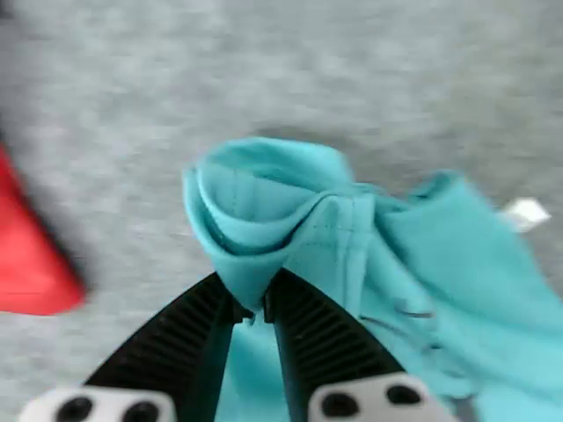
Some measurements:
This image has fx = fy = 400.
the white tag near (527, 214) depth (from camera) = 17.0 centimetres
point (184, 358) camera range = 8.8 centimetres
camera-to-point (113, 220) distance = 16.4 centimetres
